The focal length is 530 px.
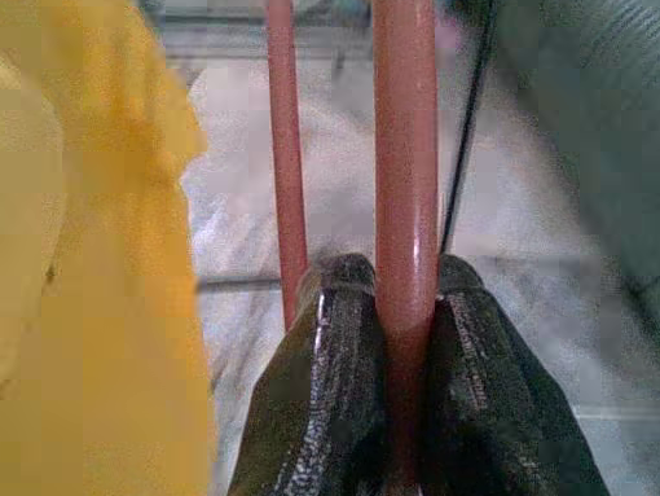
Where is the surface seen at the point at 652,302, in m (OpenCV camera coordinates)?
(0.575, 0.097, 0.933)

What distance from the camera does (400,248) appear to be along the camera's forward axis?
0.074 metres

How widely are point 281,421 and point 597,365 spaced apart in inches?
39.49

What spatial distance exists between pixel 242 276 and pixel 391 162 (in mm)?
877

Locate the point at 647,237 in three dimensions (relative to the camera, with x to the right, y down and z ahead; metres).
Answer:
(0.549, -0.018, 0.905)

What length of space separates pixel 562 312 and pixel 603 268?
15.2 cm

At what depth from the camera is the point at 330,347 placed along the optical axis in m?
0.066

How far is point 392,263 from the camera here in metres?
0.074

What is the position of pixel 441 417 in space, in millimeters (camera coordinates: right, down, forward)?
(13, 20, 63)

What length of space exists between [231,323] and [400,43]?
0.846 metres

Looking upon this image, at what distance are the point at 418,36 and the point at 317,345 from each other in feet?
0.151

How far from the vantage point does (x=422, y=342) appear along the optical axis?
0.074 m

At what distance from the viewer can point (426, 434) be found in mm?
68

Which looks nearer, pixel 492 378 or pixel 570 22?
pixel 492 378

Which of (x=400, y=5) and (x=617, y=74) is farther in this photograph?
(x=617, y=74)

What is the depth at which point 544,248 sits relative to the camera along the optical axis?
1050mm

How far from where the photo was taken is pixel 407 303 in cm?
7.3

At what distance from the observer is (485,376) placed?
6.2 centimetres

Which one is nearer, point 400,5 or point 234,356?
point 400,5

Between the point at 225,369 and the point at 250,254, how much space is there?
8.75 inches

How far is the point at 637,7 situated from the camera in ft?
2.809
